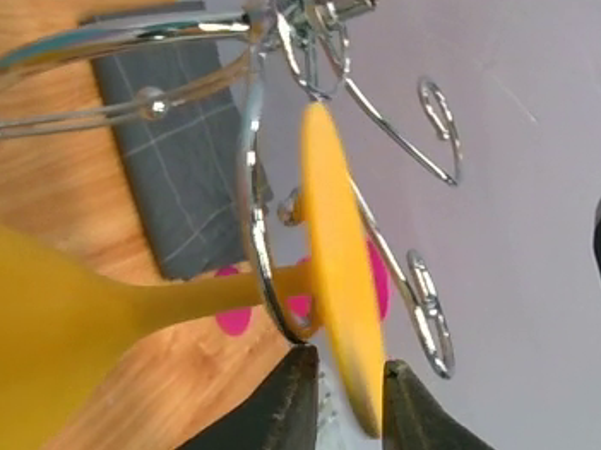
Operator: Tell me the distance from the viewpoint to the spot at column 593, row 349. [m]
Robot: roughly 0.720 m
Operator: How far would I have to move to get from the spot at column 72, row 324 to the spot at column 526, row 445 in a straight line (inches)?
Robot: roughly 29.9 in
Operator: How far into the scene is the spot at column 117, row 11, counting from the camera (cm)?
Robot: roughly 64.5 cm
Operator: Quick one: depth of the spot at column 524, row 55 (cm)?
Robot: roughly 66.8 cm
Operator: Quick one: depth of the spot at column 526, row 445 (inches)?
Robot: roughly 31.1 in
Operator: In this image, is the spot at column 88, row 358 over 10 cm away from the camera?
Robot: yep
